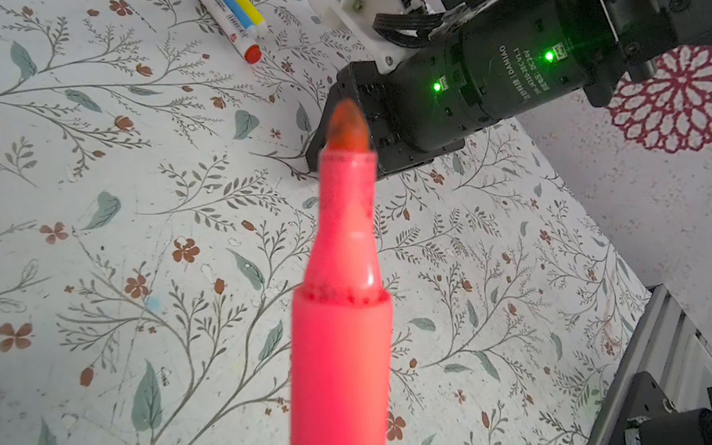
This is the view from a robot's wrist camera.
Find the depth of the pinkish-red pen at pixel (339,349). (Unit: centimetres) Just the number.

6.3

Find the depth of the point at (567,218). (Unit: centimetres) Just the number.

57.6

Find the depth of the worktop at pixel (56,389). (Unit: centimetres) Just the number.

19.2

Find the depth of the point at (524,308). (Unit: centimetres) Just the number.

42.6

Find the depth of the point at (33,131). (Unit: centimetres) Just the number.

24.7

Find the depth of the point at (656,93). (Unit: centimetres) Just the number.

58.5

Need depth of the point at (558,63) from the camera. (Unit: centimetres) Just the number.

20.9

What's the camera's distance to the point at (20,138) (centimetres)? Just the number.

24.1

